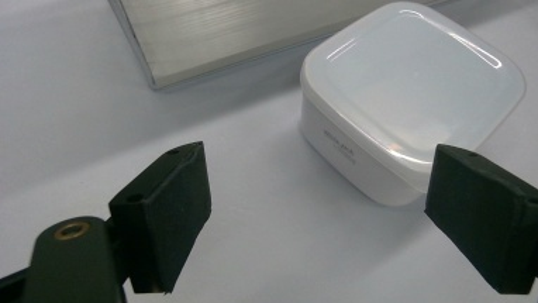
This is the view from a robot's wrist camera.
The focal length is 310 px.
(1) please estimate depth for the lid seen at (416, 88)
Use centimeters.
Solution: About 18.4cm
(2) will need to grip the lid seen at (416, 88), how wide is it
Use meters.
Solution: About 0.110m
